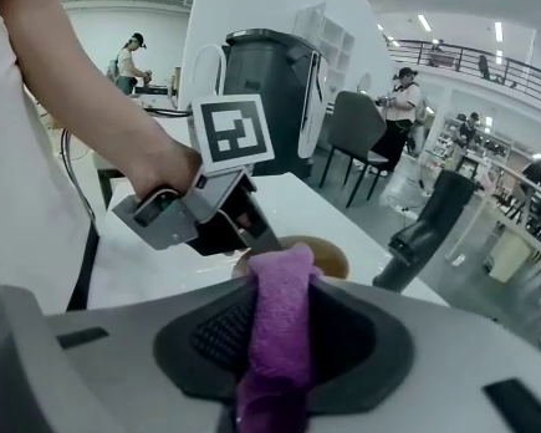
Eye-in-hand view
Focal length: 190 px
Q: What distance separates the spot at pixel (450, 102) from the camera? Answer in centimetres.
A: 271.6
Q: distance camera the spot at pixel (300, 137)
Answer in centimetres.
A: 117.2
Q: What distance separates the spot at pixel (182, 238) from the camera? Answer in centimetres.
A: 16.6
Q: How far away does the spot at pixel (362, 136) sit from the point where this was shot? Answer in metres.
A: 0.996
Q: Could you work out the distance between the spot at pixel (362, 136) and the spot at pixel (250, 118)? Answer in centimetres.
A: 110.5
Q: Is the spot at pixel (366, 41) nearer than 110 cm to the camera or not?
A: nope
